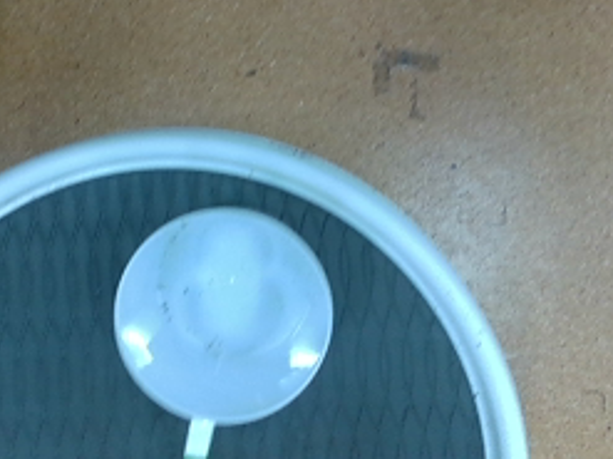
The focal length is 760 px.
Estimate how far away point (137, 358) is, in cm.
26.3
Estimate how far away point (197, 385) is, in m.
0.282
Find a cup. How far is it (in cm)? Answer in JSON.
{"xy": [224, 306], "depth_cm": 32.3}
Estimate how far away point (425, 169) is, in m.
0.513
